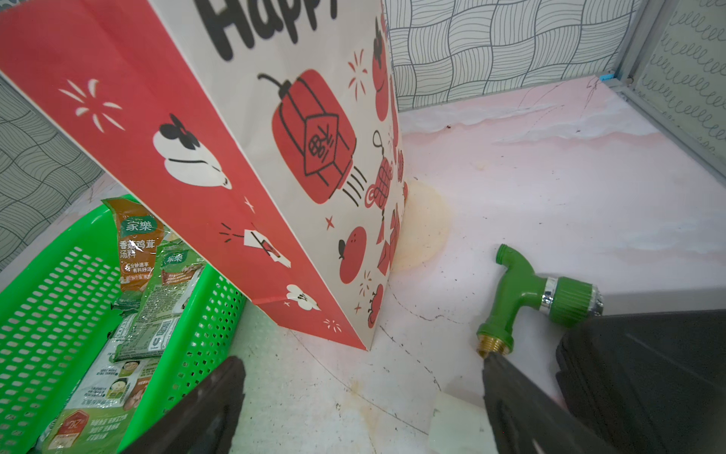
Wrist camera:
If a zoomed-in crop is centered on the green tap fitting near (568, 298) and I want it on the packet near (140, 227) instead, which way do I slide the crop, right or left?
Left.
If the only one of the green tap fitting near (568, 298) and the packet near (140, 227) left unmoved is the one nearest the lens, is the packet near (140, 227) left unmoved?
No.
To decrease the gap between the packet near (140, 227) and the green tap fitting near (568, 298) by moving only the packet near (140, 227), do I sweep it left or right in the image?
Right.
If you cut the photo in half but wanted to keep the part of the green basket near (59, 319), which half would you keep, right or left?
Left.
